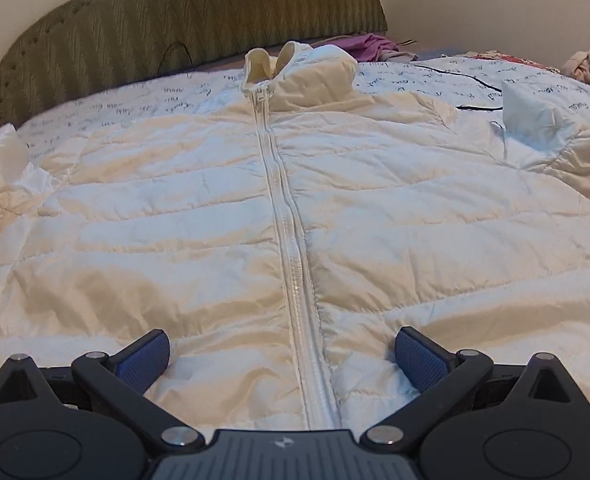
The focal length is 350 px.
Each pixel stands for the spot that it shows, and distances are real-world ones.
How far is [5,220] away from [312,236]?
10.04 inches

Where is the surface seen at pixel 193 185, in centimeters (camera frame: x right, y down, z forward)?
(-7.5, -4.1, 25.1)

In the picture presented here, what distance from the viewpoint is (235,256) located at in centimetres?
18.7

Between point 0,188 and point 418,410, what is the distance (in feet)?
1.092

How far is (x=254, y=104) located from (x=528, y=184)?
0.976ft

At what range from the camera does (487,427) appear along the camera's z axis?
0.179 ft

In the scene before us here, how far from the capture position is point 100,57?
79.6cm

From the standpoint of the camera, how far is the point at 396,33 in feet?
6.028

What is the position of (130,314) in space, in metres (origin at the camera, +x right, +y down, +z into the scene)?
(-0.081, 0.037, 0.156)

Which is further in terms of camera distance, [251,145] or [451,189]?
[251,145]

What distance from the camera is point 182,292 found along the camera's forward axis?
165 millimetres

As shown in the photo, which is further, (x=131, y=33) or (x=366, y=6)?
(x=366, y=6)

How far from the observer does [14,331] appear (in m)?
0.145

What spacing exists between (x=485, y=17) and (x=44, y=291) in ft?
7.051

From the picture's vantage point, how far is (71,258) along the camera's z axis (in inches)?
6.89

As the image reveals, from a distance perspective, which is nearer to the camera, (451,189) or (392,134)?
(451,189)

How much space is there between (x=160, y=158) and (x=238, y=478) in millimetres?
287

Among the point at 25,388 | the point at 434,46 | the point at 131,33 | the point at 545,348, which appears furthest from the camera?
the point at 434,46

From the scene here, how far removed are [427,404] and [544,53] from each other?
2.080 metres

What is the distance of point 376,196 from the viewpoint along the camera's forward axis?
23.3cm

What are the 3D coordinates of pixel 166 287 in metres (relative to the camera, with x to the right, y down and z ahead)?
(-0.064, 0.024, 0.166)

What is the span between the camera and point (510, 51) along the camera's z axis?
1434 millimetres

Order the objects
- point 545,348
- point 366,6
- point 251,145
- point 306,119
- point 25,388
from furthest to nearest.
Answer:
point 366,6 > point 306,119 > point 251,145 > point 545,348 > point 25,388
